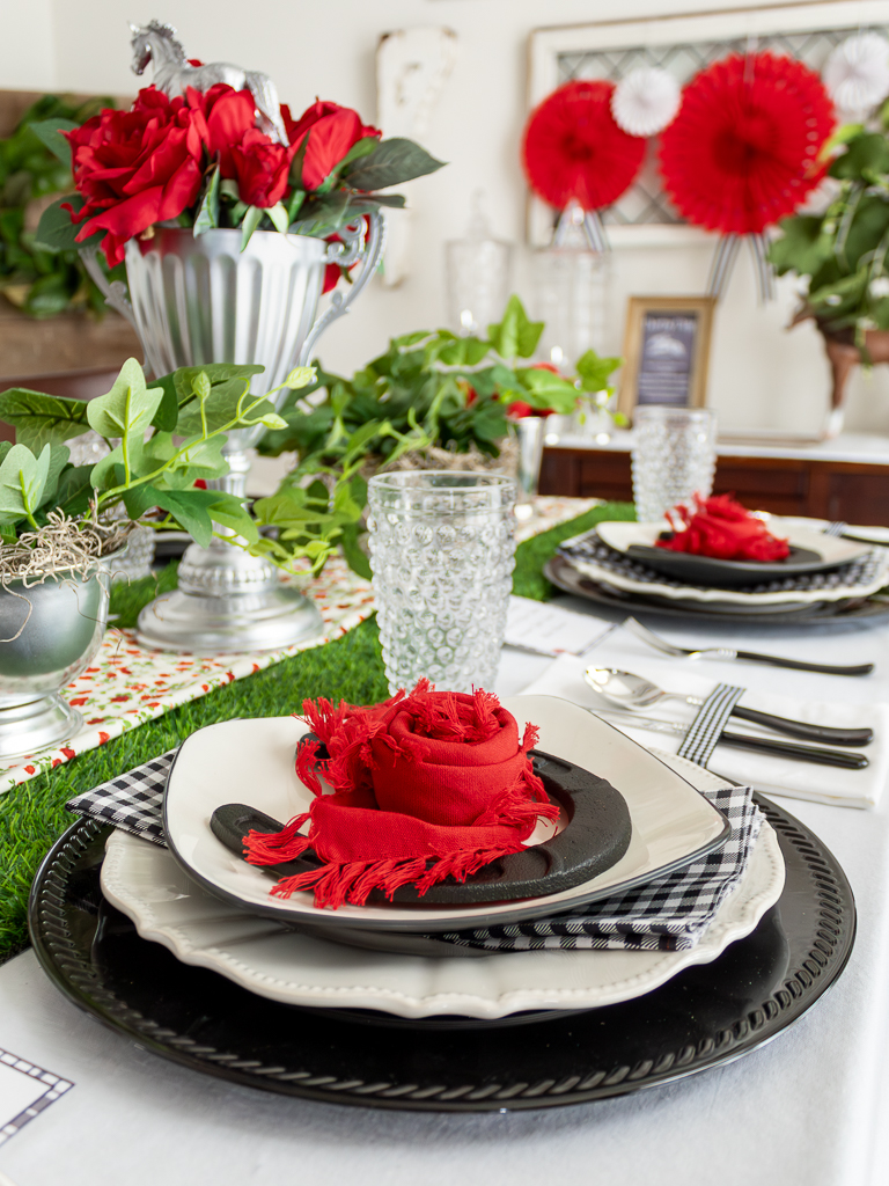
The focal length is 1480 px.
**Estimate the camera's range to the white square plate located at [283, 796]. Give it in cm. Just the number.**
70.8

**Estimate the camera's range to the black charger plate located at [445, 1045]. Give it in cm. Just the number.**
56.9

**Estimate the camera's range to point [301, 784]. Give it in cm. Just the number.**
72.1

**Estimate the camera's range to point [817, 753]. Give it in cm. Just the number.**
86.4

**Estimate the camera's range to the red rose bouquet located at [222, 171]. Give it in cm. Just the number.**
102.2

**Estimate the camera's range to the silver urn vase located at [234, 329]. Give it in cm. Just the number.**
107.9

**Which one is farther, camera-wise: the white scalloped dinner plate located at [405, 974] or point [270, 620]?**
point [270, 620]

